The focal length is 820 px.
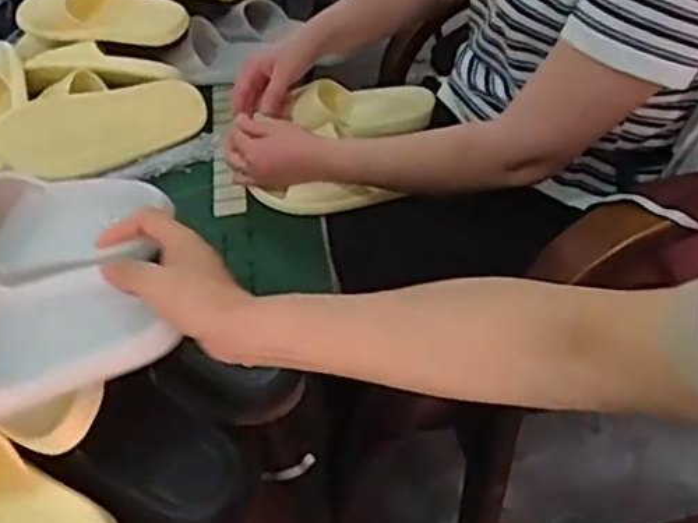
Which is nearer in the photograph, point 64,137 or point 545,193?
point 545,193

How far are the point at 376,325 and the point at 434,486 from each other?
0.83 meters

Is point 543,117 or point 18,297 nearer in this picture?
point 18,297

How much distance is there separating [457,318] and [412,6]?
642 millimetres

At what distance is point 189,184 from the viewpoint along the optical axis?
102.7cm

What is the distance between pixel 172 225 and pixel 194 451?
8.31 inches

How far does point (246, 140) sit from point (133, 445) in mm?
393

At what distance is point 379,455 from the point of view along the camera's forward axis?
4.084ft

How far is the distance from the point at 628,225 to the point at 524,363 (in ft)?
1.15

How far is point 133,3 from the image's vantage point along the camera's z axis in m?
1.18

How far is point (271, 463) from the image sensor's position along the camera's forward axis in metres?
0.82

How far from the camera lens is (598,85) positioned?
74.7 cm

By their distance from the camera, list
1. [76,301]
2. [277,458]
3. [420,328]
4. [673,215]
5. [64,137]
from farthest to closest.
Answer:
[64,137], [277,458], [673,215], [76,301], [420,328]

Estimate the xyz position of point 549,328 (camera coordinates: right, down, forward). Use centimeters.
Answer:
(10.6, 3.5, 44.0)

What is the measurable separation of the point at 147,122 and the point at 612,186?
598mm

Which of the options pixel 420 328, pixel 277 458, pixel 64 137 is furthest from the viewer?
pixel 64 137

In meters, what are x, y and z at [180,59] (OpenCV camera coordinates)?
(-0.251, -0.303, 1.202)

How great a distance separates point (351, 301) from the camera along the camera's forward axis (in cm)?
51.1

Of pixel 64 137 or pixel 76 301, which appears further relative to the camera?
pixel 64 137

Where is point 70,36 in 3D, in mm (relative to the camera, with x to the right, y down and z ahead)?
(-412, -333, 1186)

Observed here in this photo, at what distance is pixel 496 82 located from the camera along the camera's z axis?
919 millimetres

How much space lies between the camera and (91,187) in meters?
0.67

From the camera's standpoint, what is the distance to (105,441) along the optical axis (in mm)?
698
